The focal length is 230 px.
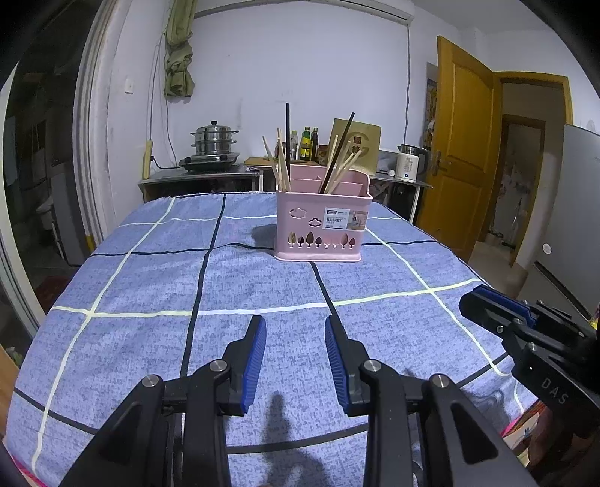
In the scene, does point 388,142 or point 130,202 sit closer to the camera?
point 130,202

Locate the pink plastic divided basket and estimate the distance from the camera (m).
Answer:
[323,221], 0.342 m

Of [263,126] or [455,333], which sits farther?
[263,126]

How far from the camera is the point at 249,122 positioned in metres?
1.422

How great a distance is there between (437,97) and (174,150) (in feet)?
6.462

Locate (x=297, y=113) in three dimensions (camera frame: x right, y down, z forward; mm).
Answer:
(3, -1082, 1420)

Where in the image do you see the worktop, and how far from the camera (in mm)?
[150, 262], 322 mm

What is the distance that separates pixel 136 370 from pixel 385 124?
197.0 cm

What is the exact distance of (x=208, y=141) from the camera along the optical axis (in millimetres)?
1174

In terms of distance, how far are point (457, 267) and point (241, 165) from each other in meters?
1.326

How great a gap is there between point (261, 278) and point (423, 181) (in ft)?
4.839

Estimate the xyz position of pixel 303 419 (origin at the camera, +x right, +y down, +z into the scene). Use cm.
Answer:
(0.5, 12.6, 15.4)

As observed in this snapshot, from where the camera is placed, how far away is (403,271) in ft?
1.165

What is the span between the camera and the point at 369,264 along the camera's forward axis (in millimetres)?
366

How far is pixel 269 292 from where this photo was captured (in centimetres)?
29.4

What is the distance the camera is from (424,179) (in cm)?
132.8

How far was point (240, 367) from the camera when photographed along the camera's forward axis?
0.257ft

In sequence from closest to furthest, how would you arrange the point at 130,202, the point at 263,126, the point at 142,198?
1. the point at 130,202
2. the point at 142,198
3. the point at 263,126

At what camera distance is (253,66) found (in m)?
1.193

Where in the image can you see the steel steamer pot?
[215, 141]
